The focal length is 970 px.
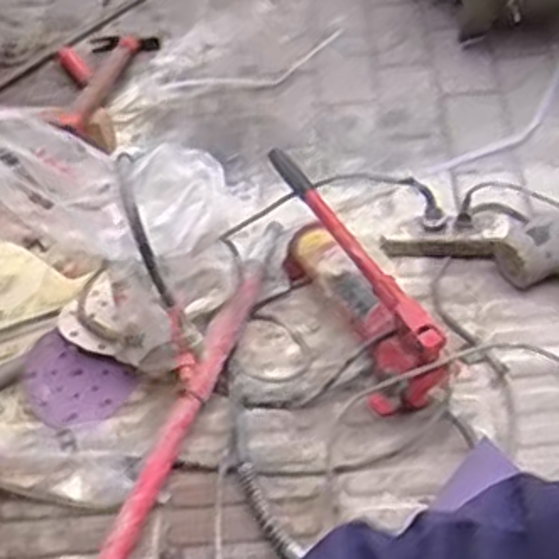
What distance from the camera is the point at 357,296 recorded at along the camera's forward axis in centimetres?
117.4

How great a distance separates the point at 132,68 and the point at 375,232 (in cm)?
62.2

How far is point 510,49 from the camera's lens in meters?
1.573

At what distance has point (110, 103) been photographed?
1.673 meters

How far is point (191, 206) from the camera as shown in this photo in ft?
3.780

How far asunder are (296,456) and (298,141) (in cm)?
60.4

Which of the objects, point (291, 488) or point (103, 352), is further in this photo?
point (103, 352)

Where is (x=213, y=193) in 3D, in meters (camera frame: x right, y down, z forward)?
(-0.079, -0.105, 1.193)

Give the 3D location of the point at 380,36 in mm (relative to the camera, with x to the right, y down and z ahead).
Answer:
(177, -423, 1685)

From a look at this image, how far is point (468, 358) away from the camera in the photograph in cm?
118.3

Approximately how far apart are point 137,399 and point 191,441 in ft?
0.290

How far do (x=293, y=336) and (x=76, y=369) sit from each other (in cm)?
27.9

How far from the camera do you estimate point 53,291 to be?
1372 millimetres

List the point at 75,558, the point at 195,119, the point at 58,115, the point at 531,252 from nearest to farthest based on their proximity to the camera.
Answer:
the point at 75,558, the point at 531,252, the point at 58,115, the point at 195,119

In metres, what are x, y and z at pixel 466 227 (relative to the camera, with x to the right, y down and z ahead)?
(0.253, -0.071, 1.291)

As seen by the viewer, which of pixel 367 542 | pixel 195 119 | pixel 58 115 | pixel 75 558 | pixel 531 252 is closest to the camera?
pixel 367 542

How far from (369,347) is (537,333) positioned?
21.1 centimetres

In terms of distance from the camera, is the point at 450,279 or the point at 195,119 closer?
the point at 450,279

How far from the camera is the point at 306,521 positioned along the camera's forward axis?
41.64 inches

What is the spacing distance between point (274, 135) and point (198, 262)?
39.4 cm

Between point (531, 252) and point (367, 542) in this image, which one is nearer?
point (367, 542)

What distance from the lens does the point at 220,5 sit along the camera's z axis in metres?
1.851

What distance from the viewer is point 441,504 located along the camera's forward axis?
1073 millimetres
